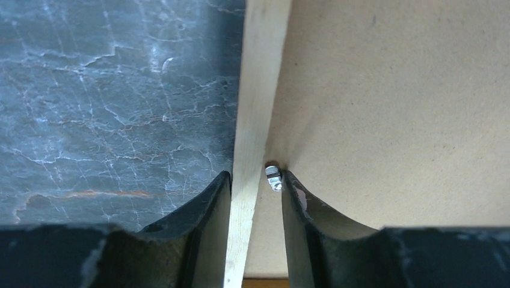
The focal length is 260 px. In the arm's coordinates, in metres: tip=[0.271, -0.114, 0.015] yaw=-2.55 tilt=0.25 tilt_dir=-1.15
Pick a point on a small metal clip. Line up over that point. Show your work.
Small metal clip: at (273, 174)
Spot straight below the gripper: (255, 177)
Gap right in the picture ~ 0.011 m
Gap up in the picture ~ 0.001 m
Picture right, in the arm's axes = (cos(yaw), sin(yaw)) = (cos(-2.55), sin(-2.55)) = (-0.830, -0.558)
Picture up, in the arm's axes = (-sin(yaw), cos(yaw)) = (0.558, -0.830)
Move = gap right * picture right + gap up * picture up = 0.011 * (-0.830, -0.558) + 0.001 * (0.558, -0.830) = (-0.009, -0.007) m
Goal = tip + move = (0.271, -0.114) + (-0.009, -0.007) = (0.262, -0.121) m
Distance to move = sqrt((-0.009)**2 + (-0.007)**2) = 0.011 m
Lined up to begin with (within 0.02 m)? 0.011 < 0.02, so yes
